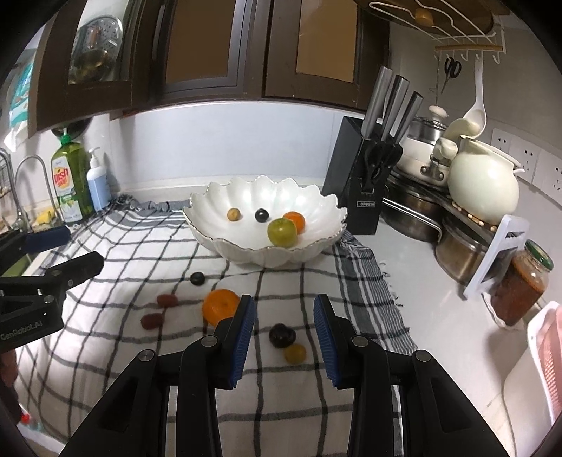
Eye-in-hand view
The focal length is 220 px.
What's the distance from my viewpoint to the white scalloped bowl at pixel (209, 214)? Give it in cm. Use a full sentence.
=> The picture puts the white scalloped bowl at pixel (209, 214) at a depth of 40.4 cm.
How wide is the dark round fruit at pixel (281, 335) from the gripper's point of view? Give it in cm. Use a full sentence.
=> For the dark round fruit at pixel (281, 335), the width is 2.8 cm.
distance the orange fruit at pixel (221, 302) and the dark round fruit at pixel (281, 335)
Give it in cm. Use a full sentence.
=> The 3D distance between the orange fruit at pixel (221, 302) and the dark round fruit at pixel (281, 335) comes to 7.4 cm.
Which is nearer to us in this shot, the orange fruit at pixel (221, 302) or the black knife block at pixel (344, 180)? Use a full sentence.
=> Looking at the orange fruit at pixel (221, 302) and the black knife block at pixel (344, 180), the camera sits closer to the orange fruit.
